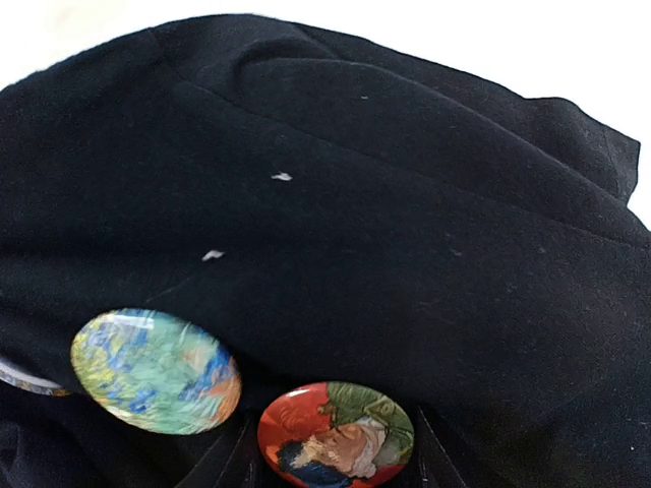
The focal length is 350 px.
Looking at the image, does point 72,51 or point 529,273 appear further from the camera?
point 72,51

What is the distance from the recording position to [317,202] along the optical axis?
9.6cm

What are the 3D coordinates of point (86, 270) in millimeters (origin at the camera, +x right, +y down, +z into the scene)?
(-76, 9, 91)

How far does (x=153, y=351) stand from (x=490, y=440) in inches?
3.91

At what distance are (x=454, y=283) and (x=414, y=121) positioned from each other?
0.05 metres

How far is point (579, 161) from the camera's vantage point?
4.12 inches

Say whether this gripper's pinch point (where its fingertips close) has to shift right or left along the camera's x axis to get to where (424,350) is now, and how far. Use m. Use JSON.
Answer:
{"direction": "right", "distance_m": 0.025}

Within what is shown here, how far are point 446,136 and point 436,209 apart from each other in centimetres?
2.4

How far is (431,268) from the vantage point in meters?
0.09

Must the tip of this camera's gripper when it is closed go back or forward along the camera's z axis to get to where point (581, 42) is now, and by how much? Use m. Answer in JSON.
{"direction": "forward", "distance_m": 0.032}

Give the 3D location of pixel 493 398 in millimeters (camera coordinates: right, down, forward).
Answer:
(48, 45, 86)

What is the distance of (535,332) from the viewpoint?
3.46 inches

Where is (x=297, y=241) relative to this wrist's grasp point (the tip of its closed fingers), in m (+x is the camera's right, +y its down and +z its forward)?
(-0.009, -0.053, 0.002)

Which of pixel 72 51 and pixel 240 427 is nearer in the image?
pixel 240 427

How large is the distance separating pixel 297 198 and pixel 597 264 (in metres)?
0.10

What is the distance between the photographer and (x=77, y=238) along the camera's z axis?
9.2cm

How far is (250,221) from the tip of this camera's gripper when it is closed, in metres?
0.06

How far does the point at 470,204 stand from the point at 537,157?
0.105 ft

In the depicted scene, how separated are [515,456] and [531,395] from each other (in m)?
0.02

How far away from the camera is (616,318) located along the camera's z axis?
3.37 inches

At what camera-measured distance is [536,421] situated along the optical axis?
0.274 feet

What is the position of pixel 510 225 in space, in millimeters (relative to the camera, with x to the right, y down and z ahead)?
(56, -6, 97)

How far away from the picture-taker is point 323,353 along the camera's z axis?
0.09m

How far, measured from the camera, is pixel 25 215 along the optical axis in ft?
0.30
